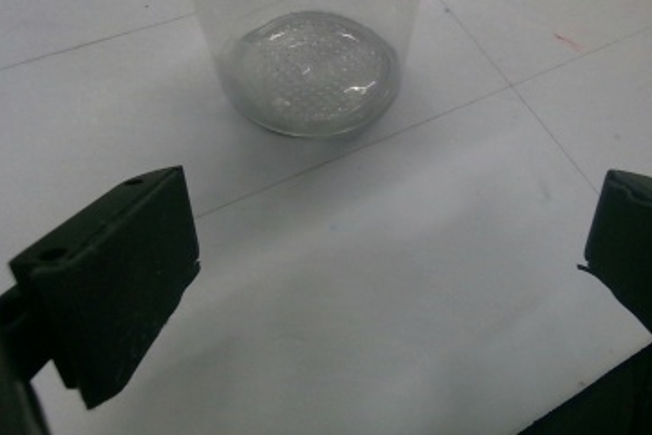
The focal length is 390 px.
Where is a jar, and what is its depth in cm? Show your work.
Pixel: (310, 53)
Opposite edges: (218, 68), (401, 68)
Apparent size = 401 - 218 = 183 px
Real size ~ 7.5 cm
Depth = focal length * real size / apparent size = 390 * 7.5 / 183 = 16.0 cm
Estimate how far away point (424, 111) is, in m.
0.159
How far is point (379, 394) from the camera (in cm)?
11.6
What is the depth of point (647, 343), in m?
0.130
